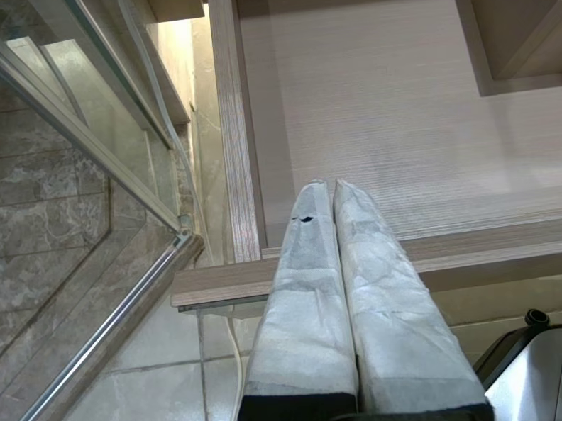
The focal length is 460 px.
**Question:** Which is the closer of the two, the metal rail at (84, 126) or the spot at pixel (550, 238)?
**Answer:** the spot at pixel (550, 238)

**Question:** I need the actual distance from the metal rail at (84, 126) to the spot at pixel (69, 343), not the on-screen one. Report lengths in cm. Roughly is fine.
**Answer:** ~36 cm

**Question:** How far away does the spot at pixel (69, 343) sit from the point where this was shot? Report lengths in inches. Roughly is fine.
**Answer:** ~24 in

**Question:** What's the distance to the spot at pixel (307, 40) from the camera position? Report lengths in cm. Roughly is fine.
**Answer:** ~48 cm

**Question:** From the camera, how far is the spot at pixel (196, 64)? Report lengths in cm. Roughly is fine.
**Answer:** ~78 cm

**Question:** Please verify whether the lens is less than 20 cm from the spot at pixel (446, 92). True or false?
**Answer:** false

